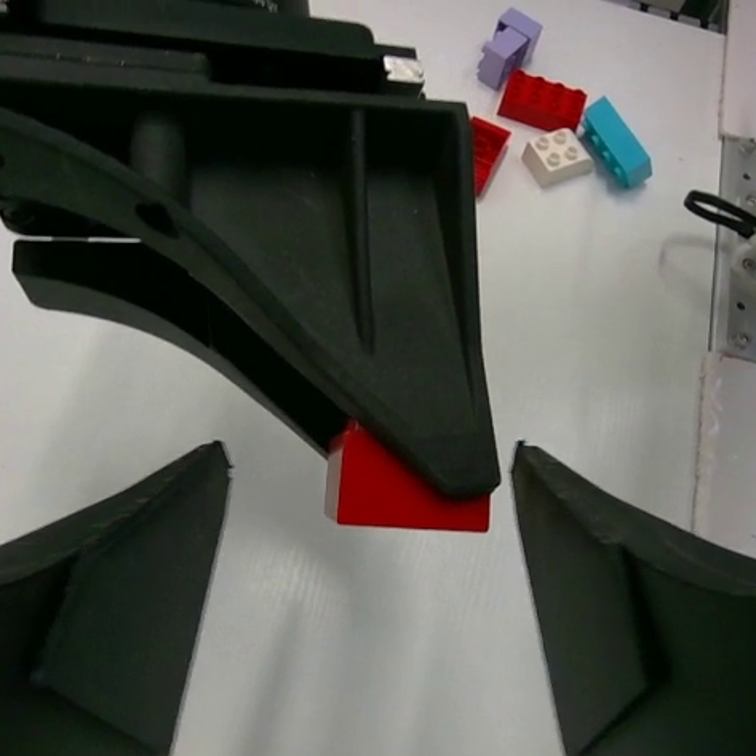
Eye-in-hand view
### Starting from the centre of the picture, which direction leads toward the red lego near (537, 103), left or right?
right

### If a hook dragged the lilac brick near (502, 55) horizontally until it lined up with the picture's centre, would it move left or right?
left

